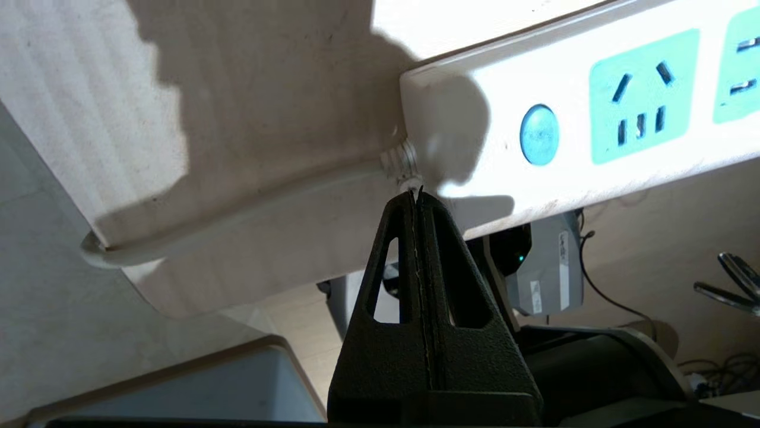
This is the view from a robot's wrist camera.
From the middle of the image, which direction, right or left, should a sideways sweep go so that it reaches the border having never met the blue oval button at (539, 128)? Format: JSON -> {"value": "left"}
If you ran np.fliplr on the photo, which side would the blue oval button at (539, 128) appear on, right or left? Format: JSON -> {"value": "left"}
